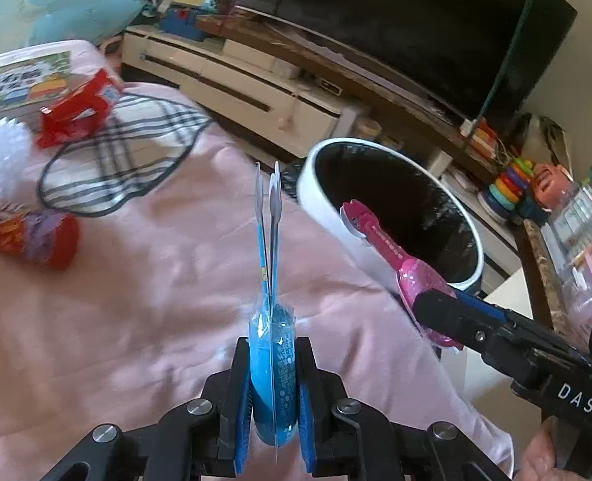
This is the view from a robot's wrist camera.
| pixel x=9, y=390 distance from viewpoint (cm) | 9.4 |
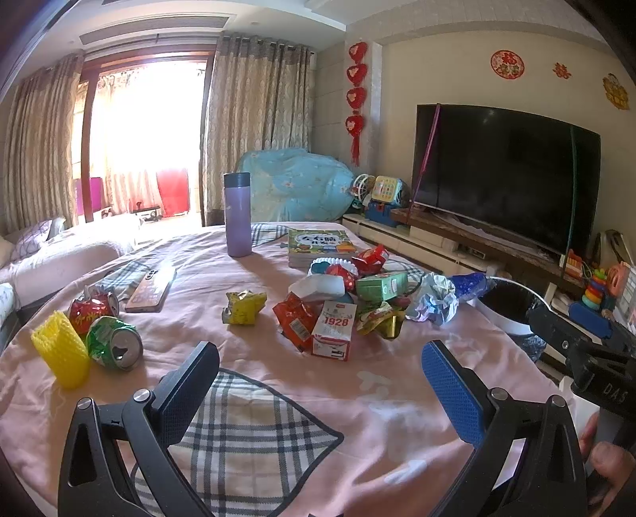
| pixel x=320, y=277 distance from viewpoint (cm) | 36.6 |
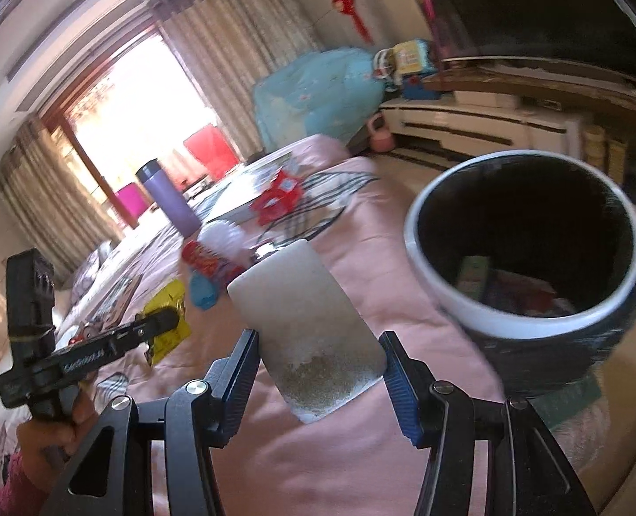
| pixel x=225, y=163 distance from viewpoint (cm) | 276.7 |
